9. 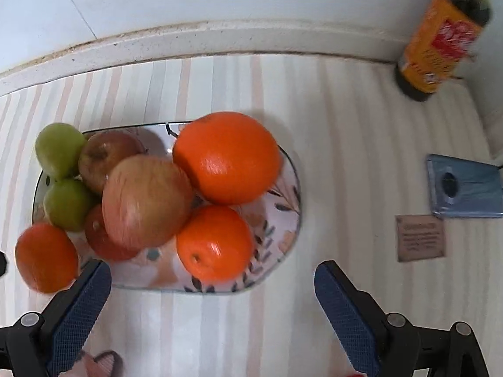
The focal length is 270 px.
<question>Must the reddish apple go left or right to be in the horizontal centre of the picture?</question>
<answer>Right.</answer>
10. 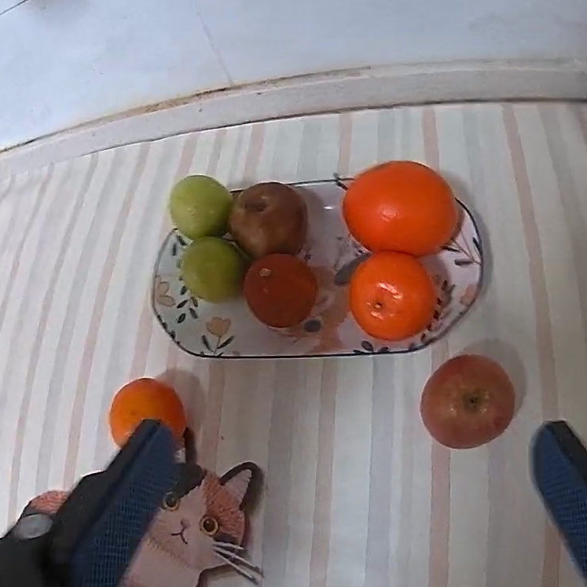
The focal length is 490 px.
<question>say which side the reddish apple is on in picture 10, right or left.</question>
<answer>Right.</answer>
